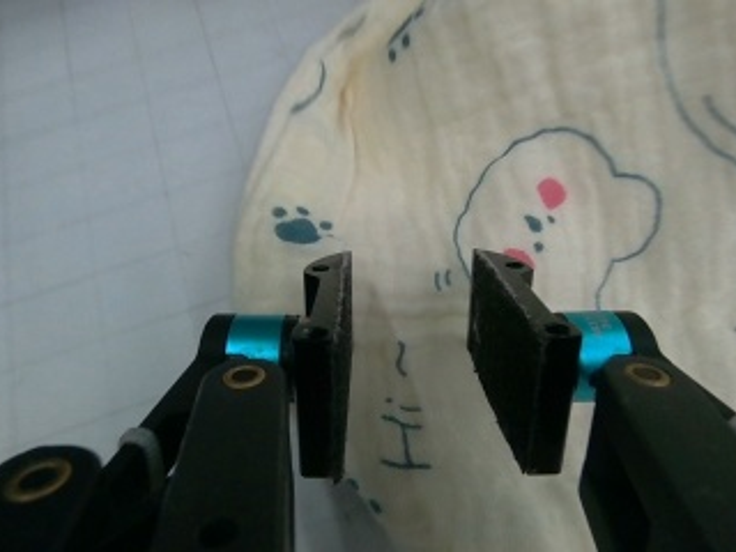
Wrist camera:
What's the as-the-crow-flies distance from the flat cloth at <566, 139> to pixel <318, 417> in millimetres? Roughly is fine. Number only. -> 119
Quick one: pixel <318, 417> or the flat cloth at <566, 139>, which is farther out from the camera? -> flat cloth at <566, 139>
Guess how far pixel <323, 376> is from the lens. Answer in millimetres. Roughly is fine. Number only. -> 74
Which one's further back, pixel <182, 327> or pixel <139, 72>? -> pixel <139, 72>
